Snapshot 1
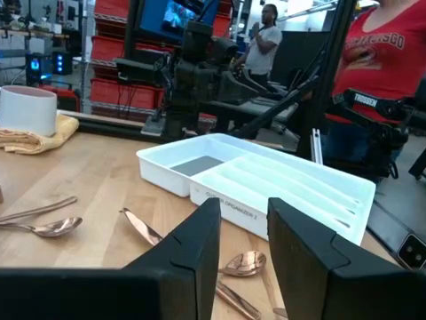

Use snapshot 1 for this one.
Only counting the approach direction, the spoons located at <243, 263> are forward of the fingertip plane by 200 mm.
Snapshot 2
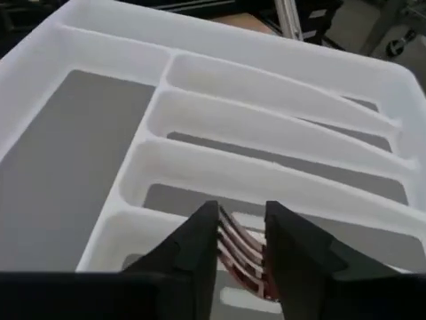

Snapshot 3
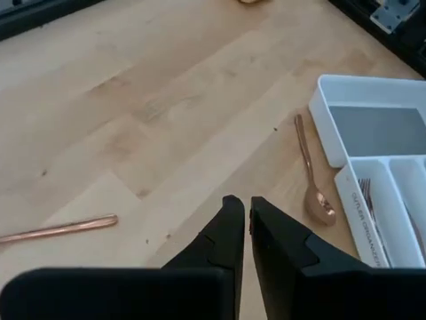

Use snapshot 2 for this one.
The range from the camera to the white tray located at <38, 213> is 202 mm.
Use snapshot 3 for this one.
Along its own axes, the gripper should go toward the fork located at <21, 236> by 186 mm left and 93 mm down.
